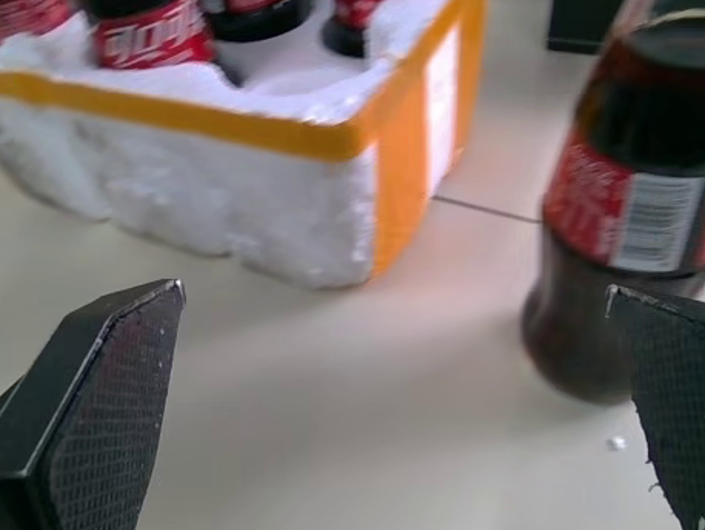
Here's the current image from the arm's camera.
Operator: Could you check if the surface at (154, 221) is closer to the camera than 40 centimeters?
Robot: Yes.
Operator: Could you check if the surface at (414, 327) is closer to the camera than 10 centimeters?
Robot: No.
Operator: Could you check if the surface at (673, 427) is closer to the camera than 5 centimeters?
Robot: No.
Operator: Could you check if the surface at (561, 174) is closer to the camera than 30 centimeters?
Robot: Yes.
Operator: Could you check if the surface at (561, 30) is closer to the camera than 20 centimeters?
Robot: No.
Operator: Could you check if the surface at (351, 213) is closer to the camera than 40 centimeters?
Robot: Yes.
